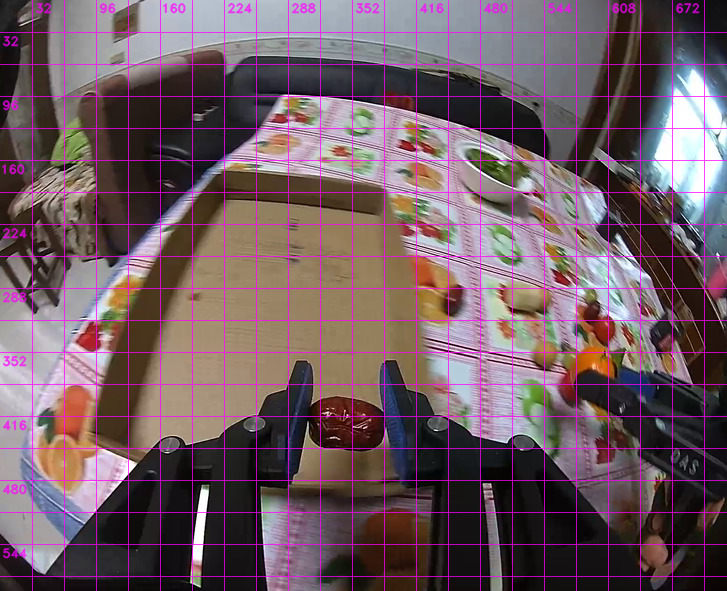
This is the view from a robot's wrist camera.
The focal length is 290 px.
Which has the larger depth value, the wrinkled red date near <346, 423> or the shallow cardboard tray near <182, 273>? The shallow cardboard tray
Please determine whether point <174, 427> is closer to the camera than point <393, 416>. Nope
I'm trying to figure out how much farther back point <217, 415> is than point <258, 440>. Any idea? About 0.090 m
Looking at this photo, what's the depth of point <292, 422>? About 0.079 m
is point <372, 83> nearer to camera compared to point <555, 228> Nope
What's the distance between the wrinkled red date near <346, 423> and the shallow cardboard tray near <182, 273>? About 0.211 m
